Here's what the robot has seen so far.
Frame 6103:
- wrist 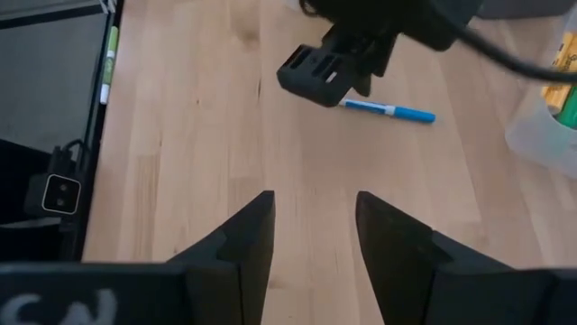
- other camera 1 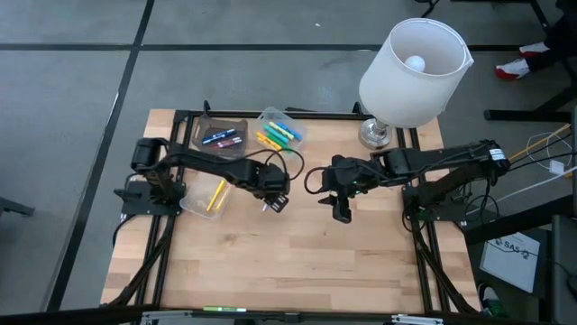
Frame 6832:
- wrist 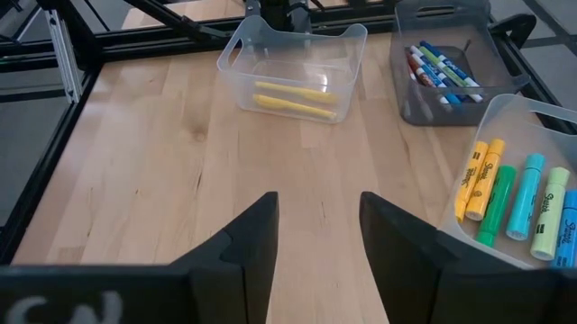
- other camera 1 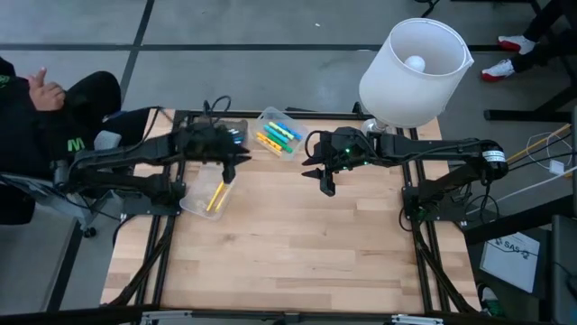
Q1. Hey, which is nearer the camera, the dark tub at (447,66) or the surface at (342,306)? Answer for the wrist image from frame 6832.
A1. The surface at (342,306) is in front.

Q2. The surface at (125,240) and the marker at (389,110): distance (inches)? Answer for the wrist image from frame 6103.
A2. It comes to 14 in.

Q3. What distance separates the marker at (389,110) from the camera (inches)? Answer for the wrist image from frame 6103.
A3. 14 in or so.

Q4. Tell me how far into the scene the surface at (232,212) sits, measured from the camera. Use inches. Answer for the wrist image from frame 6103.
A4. The camera is 14 in from the surface at (232,212).

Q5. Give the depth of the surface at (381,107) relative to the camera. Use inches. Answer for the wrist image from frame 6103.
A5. 14 in.

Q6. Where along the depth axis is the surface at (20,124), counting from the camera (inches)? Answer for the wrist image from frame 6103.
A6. The depth is 17 in.

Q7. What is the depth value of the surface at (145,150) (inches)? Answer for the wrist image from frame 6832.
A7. About 17 in.

